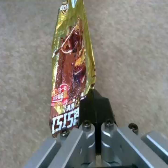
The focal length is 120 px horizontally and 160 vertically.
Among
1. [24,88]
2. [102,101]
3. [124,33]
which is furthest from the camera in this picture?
[124,33]

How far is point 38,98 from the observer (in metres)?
0.17

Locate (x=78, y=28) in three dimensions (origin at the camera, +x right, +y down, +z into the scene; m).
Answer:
(-0.007, -0.054, 0.149)

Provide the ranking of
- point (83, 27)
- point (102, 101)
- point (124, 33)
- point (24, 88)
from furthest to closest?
point (124, 33), point (24, 88), point (83, 27), point (102, 101)

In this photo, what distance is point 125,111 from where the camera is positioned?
0.544 ft

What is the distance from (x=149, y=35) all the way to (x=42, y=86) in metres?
0.21

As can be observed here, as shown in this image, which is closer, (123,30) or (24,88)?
(24,88)

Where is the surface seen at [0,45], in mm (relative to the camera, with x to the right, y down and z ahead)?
(-149, -51, 203)

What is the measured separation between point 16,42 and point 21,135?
0.420 ft

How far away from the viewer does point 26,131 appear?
0.15m

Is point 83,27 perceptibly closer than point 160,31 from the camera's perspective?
Yes

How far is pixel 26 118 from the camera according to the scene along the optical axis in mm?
160

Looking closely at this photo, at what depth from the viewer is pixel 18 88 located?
0.576 feet

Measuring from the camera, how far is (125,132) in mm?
76

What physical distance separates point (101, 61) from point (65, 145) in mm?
142

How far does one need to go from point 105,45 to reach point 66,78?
0.327 ft

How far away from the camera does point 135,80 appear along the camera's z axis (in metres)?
0.18

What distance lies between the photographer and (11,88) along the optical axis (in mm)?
175

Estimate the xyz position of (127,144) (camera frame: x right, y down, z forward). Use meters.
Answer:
(0.026, 0.027, 0.069)

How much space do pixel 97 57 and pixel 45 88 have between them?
0.09 meters

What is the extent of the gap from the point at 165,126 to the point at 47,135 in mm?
162

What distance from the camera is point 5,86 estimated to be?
0.18 m

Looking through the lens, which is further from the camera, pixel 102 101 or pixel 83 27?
pixel 83 27
